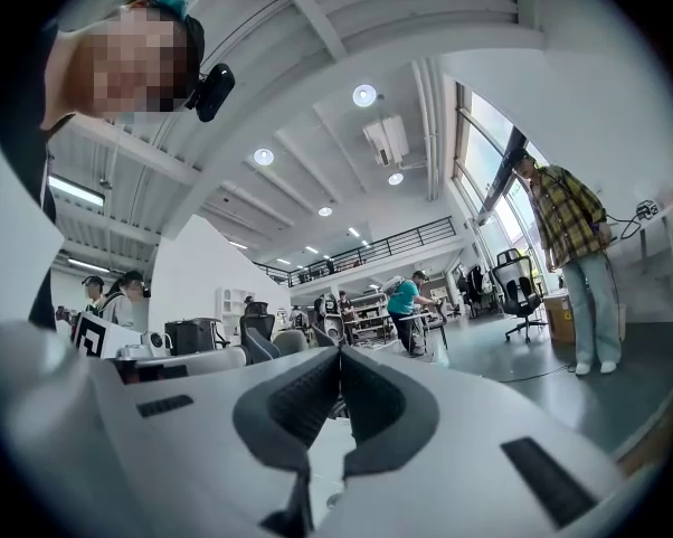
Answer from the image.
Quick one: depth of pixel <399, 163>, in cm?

471.7

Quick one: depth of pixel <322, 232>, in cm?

744.3

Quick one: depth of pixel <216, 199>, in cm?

537.1

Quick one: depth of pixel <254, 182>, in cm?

530.4

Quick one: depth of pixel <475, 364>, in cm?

132.8

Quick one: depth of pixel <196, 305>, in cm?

273.7

